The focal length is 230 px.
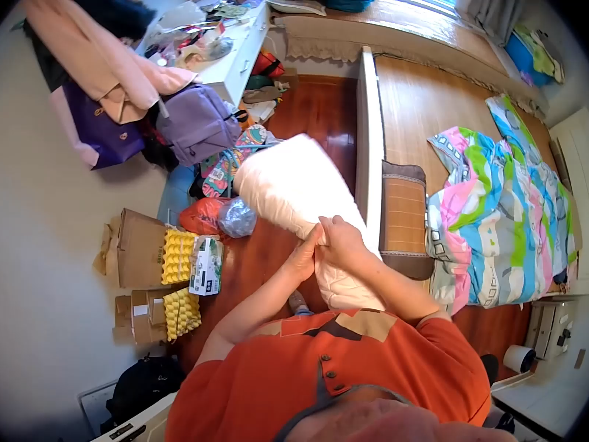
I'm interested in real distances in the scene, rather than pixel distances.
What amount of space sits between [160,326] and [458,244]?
1.525 m

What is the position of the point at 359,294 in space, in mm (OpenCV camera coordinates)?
(130, 145, 422)

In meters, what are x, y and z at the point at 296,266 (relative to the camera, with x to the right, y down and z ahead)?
(0.004, 0.092, 0.451)

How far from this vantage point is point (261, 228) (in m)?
1.347

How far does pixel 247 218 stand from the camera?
1297mm

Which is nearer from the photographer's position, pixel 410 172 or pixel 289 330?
pixel 289 330

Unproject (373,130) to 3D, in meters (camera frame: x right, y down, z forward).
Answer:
(0.373, -0.425, 0.964)

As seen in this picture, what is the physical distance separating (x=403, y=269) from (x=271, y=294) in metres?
0.627

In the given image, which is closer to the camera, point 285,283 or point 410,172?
point 285,283

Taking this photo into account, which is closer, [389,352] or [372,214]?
[389,352]

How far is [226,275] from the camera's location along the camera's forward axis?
1.360 meters

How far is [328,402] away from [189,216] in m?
1.321

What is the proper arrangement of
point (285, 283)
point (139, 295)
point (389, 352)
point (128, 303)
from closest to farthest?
point (389, 352), point (285, 283), point (128, 303), point (139, 295)

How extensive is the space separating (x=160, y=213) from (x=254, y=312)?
1.015 metres

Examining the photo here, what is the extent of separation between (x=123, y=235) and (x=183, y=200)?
0.573 metres

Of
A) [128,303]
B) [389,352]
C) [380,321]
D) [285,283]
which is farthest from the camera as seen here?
[128,303]

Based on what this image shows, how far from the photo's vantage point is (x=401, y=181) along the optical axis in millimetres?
868

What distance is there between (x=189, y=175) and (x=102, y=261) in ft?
2.721

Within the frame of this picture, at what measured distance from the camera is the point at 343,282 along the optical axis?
43.2cm

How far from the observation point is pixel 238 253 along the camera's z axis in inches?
52.81

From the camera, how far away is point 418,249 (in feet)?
2.689

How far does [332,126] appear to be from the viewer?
148.1cm

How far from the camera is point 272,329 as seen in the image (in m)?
0.339
